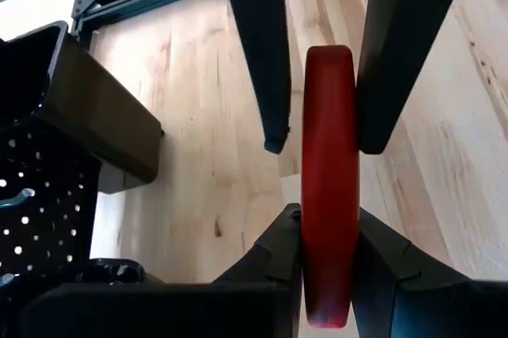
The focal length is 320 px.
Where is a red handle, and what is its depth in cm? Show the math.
Position in the image: (329, 220)
Edge pixels: (302, 186), (358, 186)
Span in the image = 358 - 302 = 56 px
Physical span: about 1.4 cm
Distance = focal length * physical span / span in the image = 320 * 1.4 / 56 = 8.0 cm
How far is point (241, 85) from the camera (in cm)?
38.4
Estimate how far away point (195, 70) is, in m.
0.414
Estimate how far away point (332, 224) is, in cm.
7.9
